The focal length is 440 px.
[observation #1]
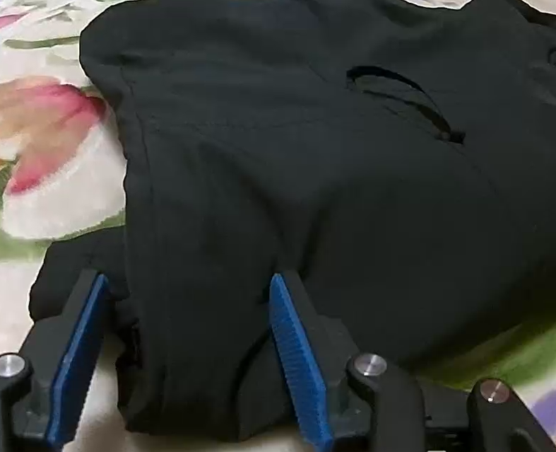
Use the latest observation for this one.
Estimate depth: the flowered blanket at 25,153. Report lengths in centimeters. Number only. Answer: 22.5
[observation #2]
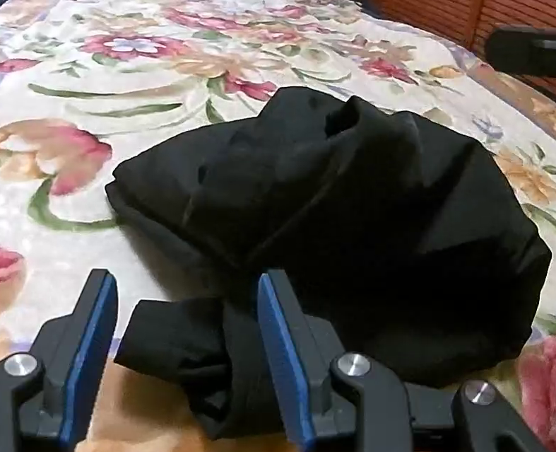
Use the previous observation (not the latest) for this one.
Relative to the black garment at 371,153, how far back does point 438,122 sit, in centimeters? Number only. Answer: 4.3
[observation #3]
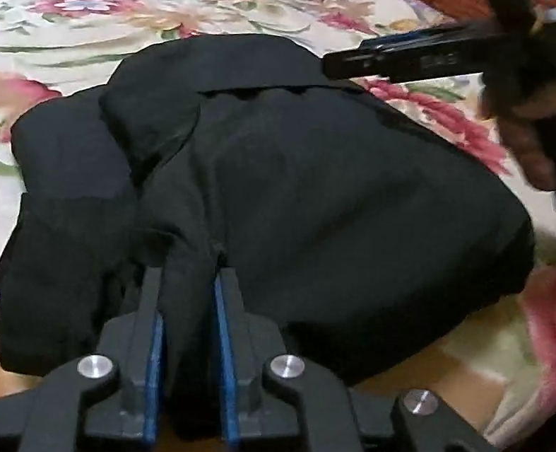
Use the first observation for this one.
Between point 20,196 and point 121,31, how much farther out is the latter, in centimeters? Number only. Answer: 5.6
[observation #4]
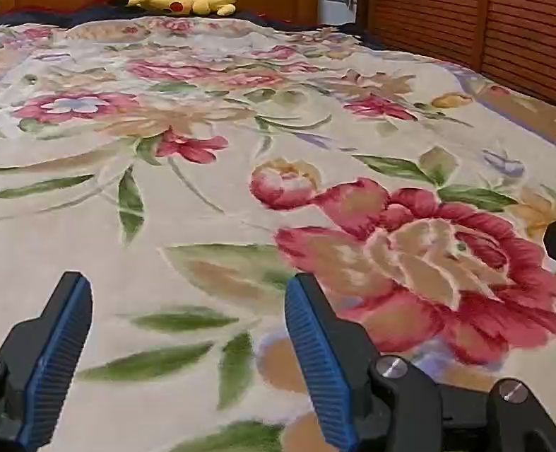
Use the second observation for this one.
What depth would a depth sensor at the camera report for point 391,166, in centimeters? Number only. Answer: 19.4
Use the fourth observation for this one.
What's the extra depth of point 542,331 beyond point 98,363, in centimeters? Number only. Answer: 5.0
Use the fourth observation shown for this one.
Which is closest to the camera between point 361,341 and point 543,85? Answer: point 361,341
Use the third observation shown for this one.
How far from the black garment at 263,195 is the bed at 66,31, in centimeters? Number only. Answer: 51.7
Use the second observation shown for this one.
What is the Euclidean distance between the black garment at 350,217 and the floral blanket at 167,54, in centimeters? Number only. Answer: 62.9
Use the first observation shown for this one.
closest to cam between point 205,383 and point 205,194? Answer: point 205,383
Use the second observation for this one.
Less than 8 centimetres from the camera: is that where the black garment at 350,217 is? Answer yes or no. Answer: No.
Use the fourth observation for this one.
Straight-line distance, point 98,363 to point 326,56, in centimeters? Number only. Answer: 116.6
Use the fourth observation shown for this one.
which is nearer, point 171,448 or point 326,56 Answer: point 171,448
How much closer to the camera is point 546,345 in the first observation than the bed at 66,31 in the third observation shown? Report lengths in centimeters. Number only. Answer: 36.7
